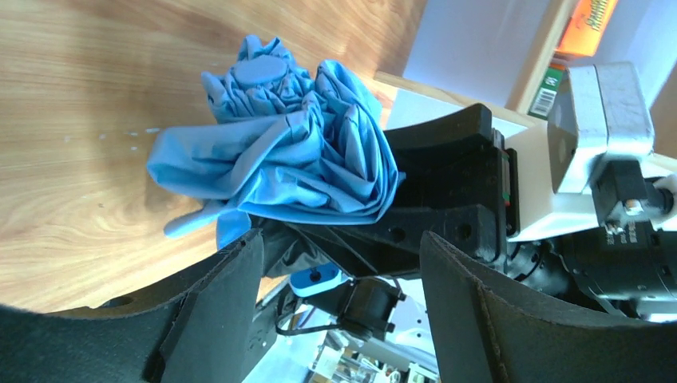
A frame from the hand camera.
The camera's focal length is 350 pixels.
so is the fabric @ <292, 161> left of the tool tip or what
Return a boolean.

True

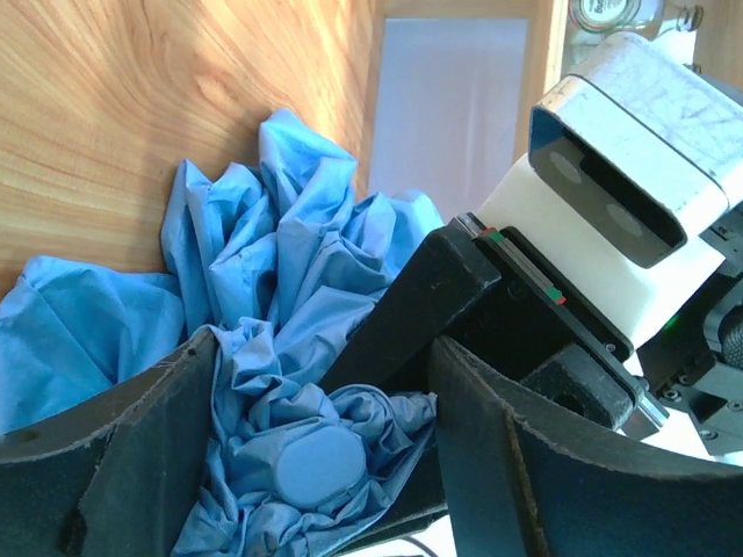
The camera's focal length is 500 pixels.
so is the fabric @ <286, 255> left of the tool tip or what
Return a boolean.

True

